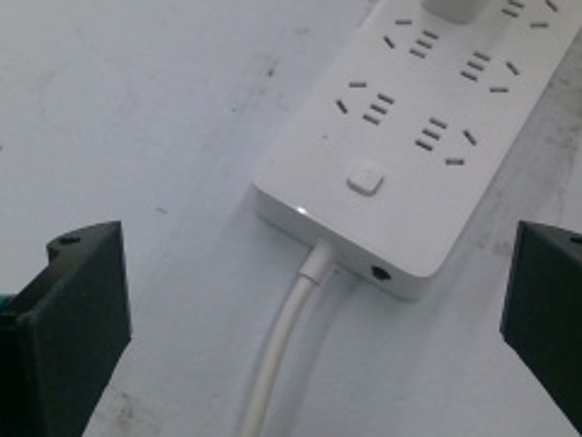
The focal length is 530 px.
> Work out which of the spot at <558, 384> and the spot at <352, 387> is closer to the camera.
spot at <558, 384>
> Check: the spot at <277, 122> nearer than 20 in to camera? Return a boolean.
true
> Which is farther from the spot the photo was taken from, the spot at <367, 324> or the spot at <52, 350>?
spot at <367, 324>
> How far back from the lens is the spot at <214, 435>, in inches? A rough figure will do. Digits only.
8
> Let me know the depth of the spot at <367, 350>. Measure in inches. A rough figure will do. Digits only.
9
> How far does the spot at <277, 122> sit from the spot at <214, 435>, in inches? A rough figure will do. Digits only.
6
